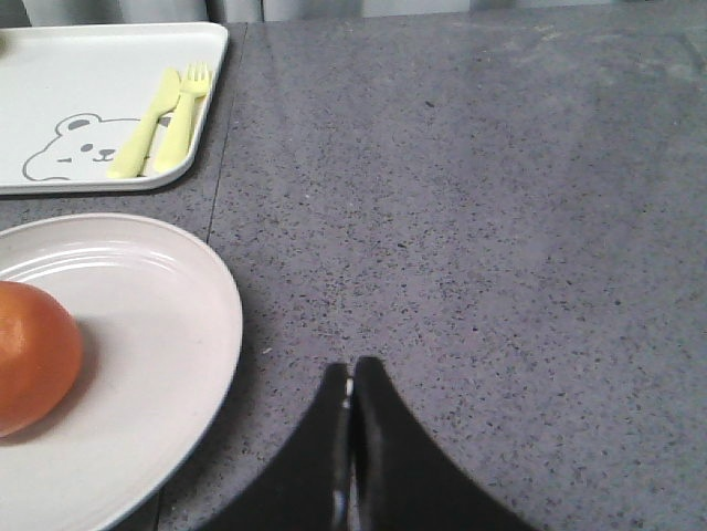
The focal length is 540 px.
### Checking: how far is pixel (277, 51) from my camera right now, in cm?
Pixel (277, 51) sits about 55 cm away.

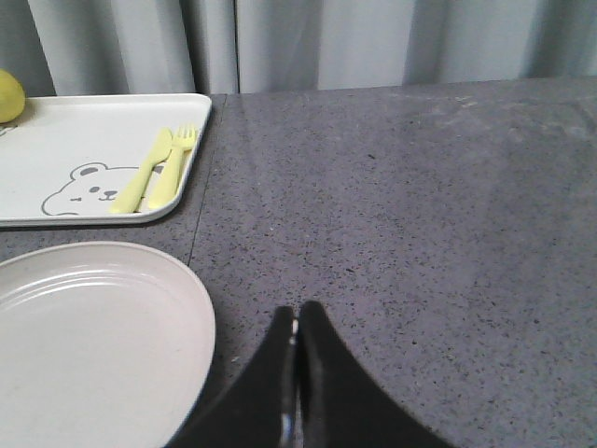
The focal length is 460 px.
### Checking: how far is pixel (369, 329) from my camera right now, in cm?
Pixel (369, 329) sits about 30 cm away.

